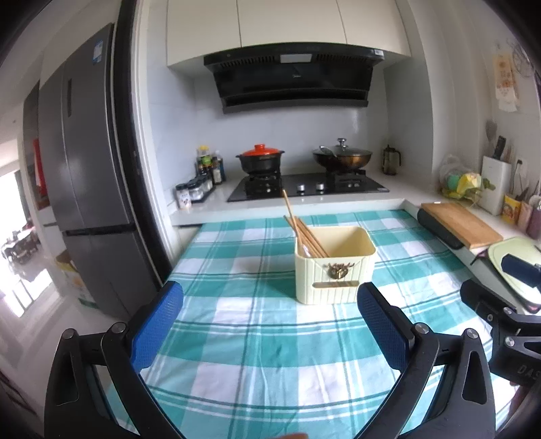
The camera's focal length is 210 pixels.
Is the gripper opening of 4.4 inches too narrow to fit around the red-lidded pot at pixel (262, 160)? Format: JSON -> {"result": true}
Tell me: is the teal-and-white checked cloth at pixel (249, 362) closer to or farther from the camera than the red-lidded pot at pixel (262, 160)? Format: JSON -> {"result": "closer"}
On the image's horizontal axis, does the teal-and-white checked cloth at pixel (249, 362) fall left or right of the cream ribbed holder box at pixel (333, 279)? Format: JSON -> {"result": "left"}
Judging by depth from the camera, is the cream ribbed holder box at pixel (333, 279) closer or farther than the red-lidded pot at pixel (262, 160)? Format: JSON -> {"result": "closer"}
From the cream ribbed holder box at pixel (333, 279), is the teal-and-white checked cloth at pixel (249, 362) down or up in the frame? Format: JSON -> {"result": "down"}
